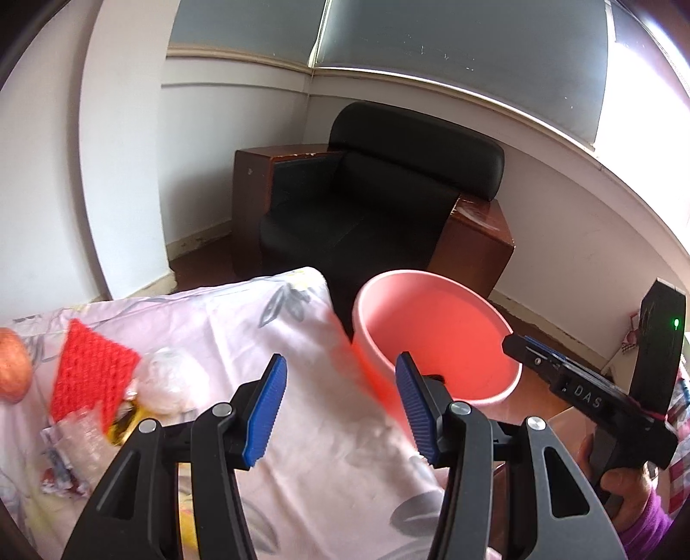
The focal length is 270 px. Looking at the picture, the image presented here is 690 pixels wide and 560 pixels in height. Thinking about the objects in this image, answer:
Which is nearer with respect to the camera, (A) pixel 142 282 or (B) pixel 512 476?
(B) pixel 512 476

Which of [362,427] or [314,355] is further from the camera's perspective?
[314,355]

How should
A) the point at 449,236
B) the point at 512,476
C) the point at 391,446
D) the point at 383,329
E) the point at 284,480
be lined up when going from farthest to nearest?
the point at 449,236 → the point at 383,329 → the point at 391,446 → the point at 284,480 → the point at 512,476

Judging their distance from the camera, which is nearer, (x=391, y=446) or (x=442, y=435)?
(x=442, y=435)

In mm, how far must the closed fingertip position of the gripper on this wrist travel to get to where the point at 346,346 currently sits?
153

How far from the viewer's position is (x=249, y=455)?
2.45 inches

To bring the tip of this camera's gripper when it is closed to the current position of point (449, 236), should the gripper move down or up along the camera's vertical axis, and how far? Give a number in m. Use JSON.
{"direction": "up", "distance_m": 0.168}

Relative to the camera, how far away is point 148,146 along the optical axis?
1.870 ft

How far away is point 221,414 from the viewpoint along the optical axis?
0.232ft

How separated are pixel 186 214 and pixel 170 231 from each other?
115mm

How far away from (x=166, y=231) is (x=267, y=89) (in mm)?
872

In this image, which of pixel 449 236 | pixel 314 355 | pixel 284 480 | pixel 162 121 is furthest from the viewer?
pixel 162 121

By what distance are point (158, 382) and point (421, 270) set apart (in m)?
0.708

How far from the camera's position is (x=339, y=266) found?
0.739 m

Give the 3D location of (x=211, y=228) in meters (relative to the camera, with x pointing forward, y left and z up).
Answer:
(1.242, 0.688, 0.334)

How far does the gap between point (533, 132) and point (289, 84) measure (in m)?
1.255

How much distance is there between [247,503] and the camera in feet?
0.476

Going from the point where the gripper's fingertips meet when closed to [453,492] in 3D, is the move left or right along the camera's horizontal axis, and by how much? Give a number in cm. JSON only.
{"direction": "right", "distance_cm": 2.6}

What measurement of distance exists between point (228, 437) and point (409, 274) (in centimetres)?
34.0

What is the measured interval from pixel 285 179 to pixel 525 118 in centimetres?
107.0

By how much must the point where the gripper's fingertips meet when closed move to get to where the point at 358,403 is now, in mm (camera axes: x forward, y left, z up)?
(98, -14, -67)

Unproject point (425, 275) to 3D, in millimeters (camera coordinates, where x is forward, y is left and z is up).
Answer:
(380, -122, 24)

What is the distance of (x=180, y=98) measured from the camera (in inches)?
27.72

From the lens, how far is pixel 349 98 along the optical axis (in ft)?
3.900

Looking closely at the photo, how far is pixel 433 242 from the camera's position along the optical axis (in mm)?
923

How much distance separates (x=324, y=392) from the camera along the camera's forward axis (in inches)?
9.37

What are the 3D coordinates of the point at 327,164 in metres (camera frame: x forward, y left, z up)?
(1.006, 0.064, 0.528)
